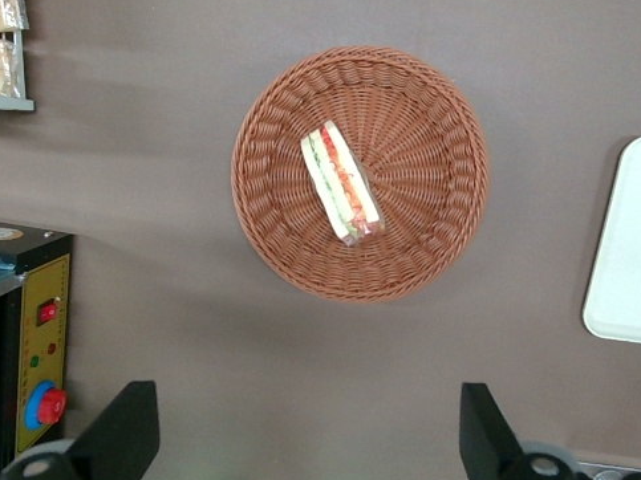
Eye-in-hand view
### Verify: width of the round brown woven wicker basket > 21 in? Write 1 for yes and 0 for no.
0

